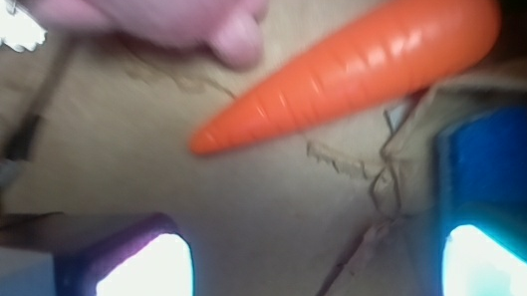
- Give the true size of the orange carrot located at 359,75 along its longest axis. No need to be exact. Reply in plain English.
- About 10 centimeters.
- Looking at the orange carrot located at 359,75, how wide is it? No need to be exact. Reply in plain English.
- That'd be about 2 centimeters.
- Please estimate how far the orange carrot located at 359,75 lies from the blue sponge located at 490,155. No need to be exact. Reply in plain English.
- The distance is about 5 centimeters.
